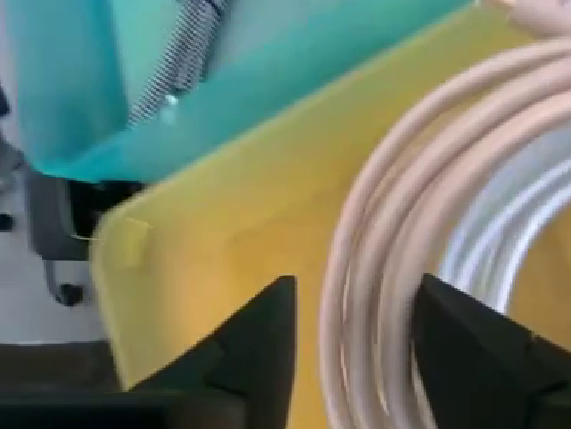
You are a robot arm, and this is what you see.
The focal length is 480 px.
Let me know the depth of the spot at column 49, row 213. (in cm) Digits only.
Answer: 22
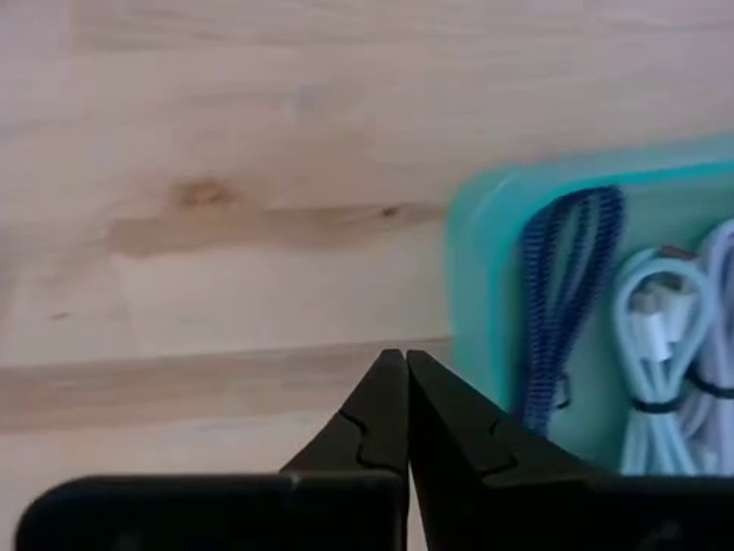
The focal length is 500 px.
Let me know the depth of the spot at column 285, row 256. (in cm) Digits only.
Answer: 16
